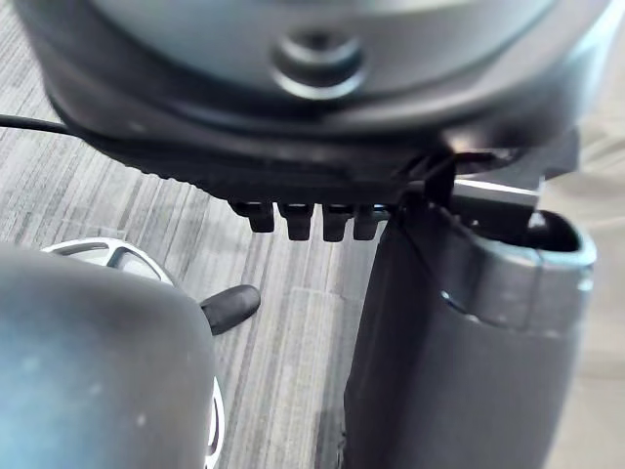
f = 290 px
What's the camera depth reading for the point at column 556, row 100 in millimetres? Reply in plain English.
The camera is 46 millimetres from the point at column 556, row 100.

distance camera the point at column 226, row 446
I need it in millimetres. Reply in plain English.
Estimated at 534 millimetres.

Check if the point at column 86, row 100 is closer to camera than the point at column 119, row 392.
Yes

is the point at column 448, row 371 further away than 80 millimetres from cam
No

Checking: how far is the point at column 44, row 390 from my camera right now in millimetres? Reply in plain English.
I'd estimate 72 millimetres.

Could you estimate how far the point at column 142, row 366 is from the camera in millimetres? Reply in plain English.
Looks like 102 millimetres.

